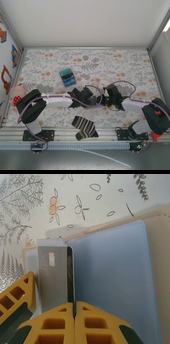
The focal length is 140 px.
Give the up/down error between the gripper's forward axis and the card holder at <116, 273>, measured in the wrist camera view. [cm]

2.3 centimeters up

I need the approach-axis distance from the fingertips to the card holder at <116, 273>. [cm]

0.9 centimeters

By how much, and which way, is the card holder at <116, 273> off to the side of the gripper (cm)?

2.7 centimeters right

